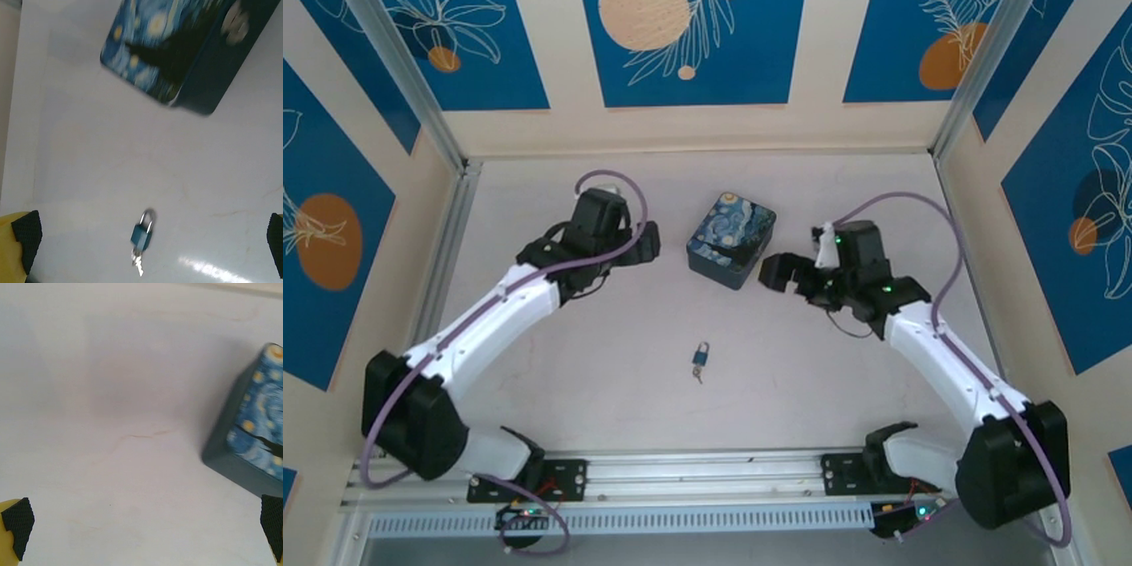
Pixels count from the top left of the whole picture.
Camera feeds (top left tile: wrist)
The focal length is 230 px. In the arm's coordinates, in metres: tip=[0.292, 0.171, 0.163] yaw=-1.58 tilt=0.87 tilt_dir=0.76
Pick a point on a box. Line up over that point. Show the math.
Box: pixel (184, 50)
Going straight down, the gripper lands at: (261, 193)
Gap right in the image ≈ -0.034 m
Gap up in the image ≈ 0.120 m
Image right, in the arm's axes = (cos(yaw), sin(yaw)) = (cos(-1.58), sin(-1.58)) = (-0.009, -1.000)
Image up, in the arm's axes = (-sin(yaw), cos(yaw)) = (1.000, -0.009)
Move = gap right × image right + gap up × image up = -0.034 × (-0.009, -1.000) + 0.120 × (1.000, -0.009) = (0.120, 0.033) m
Target = tip + move = (0.292, 0.171) + (0.120, 0.033) = (0.412, 0.204) m
Distance to move = √(0.120² + 0.033²) = 0.124 m
Lined up already (within 0.02 m)? 0.124 ≥ 0.02, so no
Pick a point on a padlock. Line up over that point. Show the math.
Padlock: pixel (140, 233)
Going straight down, the gripper lands at: (261, 193)
Gap right in the image ≈ -0.141 m
Gap up in the image ≈ -0.058 m
Image right, in the arm's axes = (cos(yaw), sin(yaw)) = (cos(-1.58), sin(-1.58)) = (-0.009, -1.000)
Image up, in the arm's axes = (-sin(yaw), cos(yaw)) = (1.000, -0.009)
Move = gap right × image right + gap up × image up = -0.141 × (-0.009, -1.000) + (-0.058) × (1.000, -0.009) = (-0.057, 0.142) m
Target = tip + move = (0.292, 0.171) + (-0.057, 0.142) = (0.235, 0.313) m
Distance to move = √((-0.057)² + 0.142²) = 0.153 m
Lined up already (within 0.02 m)? 0.153 ≥ 0.02, so no
